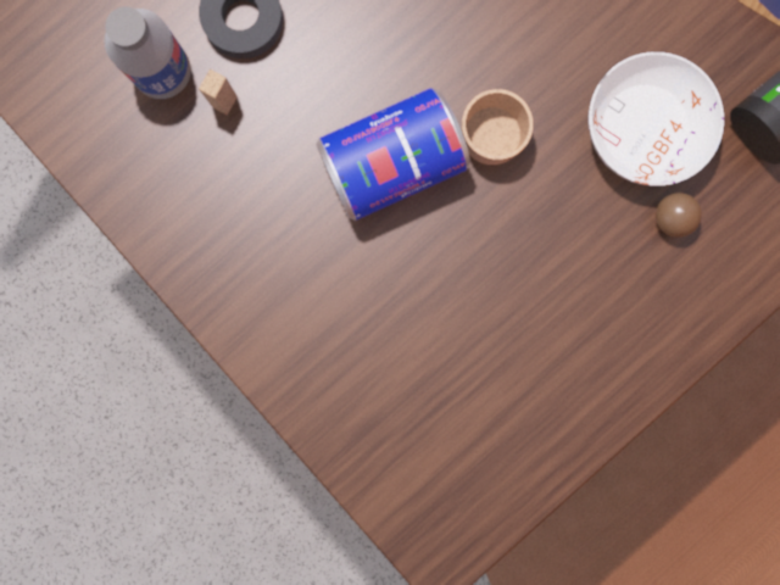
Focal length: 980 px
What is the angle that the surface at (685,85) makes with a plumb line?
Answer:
Approx. 33 degrees
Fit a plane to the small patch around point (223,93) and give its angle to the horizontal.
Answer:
Approx. 89 degrees
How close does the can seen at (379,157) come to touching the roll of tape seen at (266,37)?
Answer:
Approx. 99 millimetres
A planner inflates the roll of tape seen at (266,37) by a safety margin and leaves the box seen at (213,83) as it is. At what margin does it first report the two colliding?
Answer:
Approx. 28 millimetres
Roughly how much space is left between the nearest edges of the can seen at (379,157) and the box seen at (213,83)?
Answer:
Approx. 86 millimetres
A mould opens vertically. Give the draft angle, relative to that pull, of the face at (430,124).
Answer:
Approx. 86 degrees
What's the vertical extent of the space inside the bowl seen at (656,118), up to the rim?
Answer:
Approx. 35 millimetres
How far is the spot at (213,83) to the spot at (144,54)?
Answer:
Approx. 60 millimetres
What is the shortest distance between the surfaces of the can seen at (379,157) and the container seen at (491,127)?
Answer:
Approx. 5 millimetres
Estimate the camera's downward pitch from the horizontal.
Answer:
Approx. 87 degrees
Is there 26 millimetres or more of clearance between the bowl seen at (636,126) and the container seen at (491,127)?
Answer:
Yes
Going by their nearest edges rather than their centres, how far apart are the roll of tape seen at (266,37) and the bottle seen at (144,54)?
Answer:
Approx. 22 millimetres
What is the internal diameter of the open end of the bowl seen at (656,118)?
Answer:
Approx. 108 millimetres
